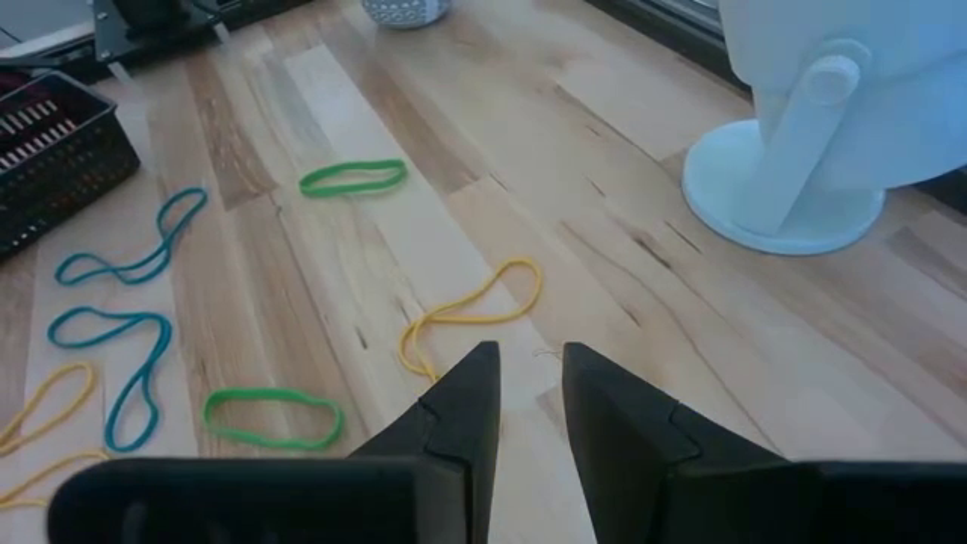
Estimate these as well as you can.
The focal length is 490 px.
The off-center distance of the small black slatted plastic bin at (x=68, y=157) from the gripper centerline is 30.7 cm left.
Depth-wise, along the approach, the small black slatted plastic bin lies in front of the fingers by 25.5 cm.
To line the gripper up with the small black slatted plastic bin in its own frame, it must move 1.3 cm up.
